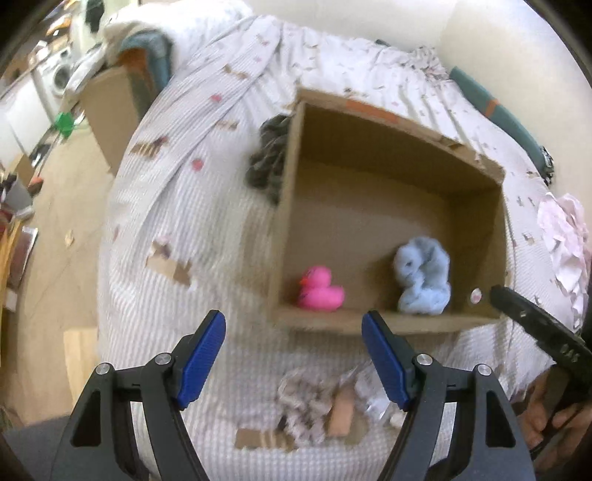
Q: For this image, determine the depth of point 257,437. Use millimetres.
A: 165
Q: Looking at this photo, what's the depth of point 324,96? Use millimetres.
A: 301
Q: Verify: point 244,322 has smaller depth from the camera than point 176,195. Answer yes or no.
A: Yes
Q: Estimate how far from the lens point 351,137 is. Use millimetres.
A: 207
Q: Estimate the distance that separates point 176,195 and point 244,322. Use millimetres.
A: 188
